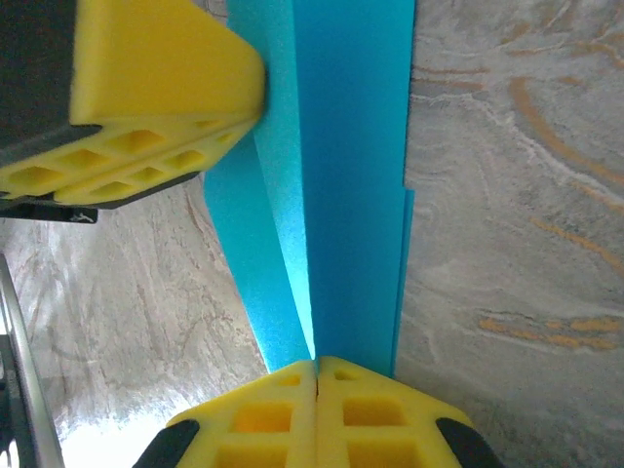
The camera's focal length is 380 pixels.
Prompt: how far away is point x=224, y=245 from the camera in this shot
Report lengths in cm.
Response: 13.5 cm.

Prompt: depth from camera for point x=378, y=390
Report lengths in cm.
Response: 7.3 cm.

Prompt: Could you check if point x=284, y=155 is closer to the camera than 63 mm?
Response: No.

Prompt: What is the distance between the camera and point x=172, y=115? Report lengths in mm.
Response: 75 mm.

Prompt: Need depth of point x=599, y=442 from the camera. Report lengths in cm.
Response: 6.2 cm.

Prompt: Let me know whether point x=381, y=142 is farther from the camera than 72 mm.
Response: Yes.

